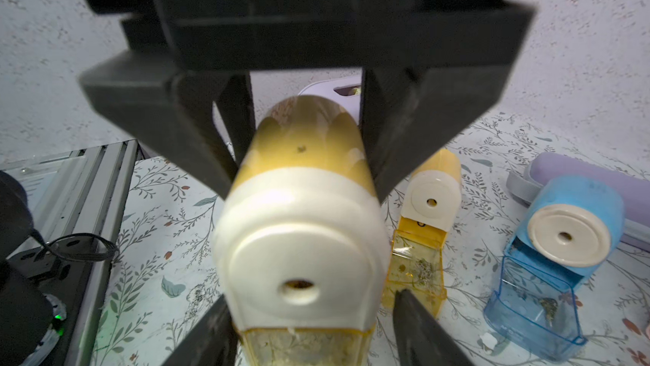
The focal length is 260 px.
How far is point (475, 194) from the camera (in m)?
0.34
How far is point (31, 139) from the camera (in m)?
0.38
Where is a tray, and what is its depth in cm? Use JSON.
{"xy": [305, 350], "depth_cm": 8.7}
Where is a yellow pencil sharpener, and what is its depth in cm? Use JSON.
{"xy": [299, 193], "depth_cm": 5.6}
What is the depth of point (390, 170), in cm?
7.8
